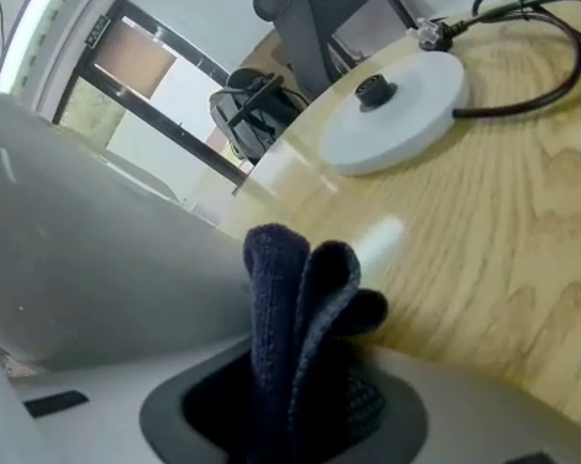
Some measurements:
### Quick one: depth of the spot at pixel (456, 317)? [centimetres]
Looks like 7.0 cm.

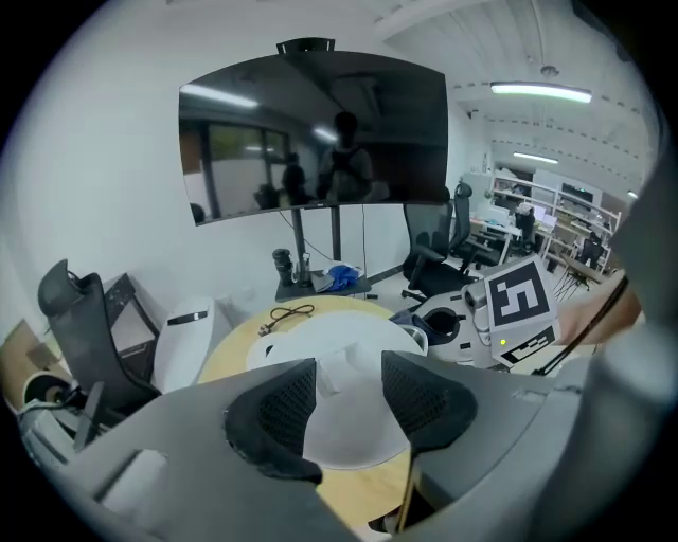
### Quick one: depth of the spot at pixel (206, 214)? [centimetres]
Looks like 57.0 cm.

